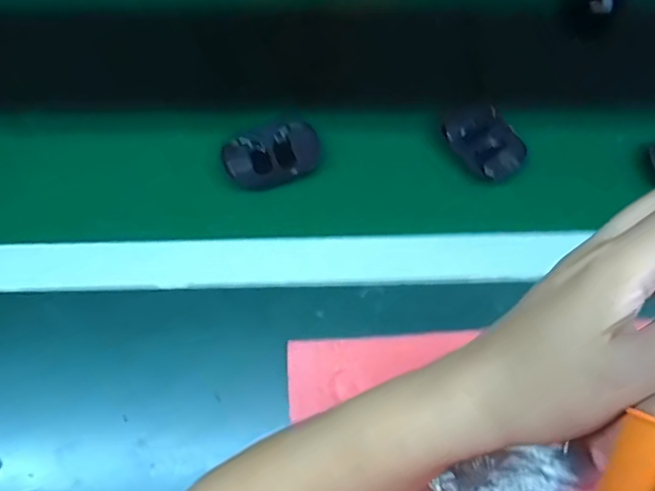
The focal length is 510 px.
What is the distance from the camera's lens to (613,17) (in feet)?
1.87

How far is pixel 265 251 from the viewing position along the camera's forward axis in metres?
0.45

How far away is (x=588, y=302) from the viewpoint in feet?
0.58

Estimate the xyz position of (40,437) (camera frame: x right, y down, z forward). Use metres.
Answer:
(-0.216, 0.149, 0.397)

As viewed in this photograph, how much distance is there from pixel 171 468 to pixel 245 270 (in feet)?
0.55

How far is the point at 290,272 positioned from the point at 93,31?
388mm

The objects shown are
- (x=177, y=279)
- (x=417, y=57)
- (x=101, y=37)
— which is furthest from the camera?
(x=417, y=57)

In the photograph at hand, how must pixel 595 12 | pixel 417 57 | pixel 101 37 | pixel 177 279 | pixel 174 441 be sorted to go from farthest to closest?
pixel 417 57 → pixel 101 37 → pixel 595 12 → pixel 177 279 → pixel 174 441

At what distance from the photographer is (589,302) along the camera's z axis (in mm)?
177

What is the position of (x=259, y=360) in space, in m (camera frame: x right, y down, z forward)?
(-0.054, 0.096, 0.417)

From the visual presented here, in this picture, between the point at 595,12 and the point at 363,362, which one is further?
the point at 595,12

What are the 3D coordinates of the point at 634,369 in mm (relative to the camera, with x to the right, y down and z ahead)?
(101, 41, 156)

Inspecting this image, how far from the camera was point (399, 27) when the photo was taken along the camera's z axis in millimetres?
682

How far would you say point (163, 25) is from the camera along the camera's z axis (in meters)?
0.64

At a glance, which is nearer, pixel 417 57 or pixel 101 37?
pixel 101 37

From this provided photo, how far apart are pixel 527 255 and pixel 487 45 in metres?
0.32

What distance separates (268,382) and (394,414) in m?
0.21

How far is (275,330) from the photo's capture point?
0.42m

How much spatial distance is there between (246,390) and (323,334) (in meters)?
0.08

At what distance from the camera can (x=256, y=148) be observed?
49.7 centimetres

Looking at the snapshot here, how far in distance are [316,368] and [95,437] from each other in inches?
6.94

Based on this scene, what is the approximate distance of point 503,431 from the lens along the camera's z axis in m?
0.19

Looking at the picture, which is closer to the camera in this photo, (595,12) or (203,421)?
(203,421)
